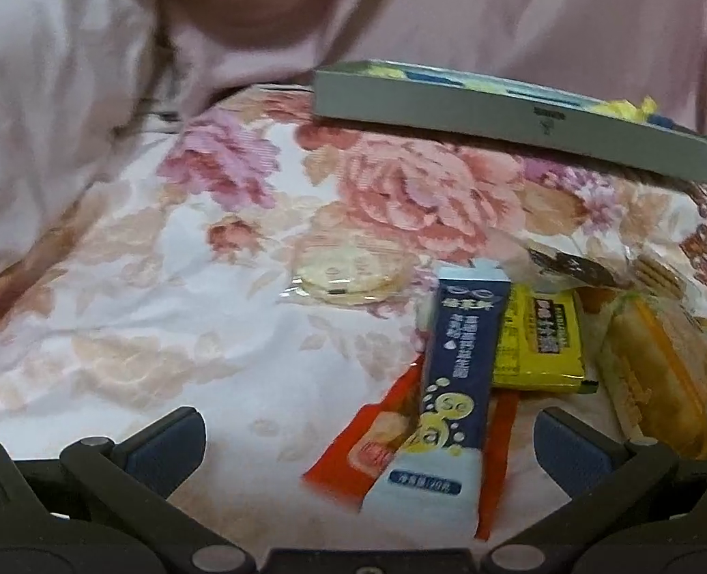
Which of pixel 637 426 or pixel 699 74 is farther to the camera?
pixel 699 74

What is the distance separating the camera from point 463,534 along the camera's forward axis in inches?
6.82

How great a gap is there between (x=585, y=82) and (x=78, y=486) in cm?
77.2

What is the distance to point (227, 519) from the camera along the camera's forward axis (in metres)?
0.179

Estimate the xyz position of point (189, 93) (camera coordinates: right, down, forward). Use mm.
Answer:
(-170, -199, 481)

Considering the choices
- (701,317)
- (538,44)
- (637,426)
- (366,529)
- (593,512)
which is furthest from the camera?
(538,44)

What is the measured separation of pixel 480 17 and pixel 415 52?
0.105 meters

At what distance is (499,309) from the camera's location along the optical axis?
0.928 feet

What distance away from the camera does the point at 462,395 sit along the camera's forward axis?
0.734 feet

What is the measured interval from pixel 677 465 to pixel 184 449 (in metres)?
0.114

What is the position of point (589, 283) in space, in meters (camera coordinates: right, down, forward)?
(0.141, -0.002, 0.284)

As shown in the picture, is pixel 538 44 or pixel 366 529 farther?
pixel 538 44

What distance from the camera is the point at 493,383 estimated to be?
0.248m

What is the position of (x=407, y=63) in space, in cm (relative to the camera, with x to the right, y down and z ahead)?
(7.2, -30.7, 65.0)

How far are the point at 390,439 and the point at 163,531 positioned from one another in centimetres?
17.5

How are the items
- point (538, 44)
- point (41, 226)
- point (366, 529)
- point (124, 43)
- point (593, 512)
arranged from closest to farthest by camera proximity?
point (593, 512) < point (366, 529) < point (41, 226) < point (124, 43) < point (538, 44)

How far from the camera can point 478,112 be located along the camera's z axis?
14.46 inches

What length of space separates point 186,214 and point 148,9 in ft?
0.727

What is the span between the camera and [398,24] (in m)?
0.632

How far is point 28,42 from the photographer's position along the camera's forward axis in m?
0.268

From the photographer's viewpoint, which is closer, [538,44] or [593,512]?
[593,512]

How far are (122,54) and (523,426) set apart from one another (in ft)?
1.410

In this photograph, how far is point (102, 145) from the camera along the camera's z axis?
1.260 feet
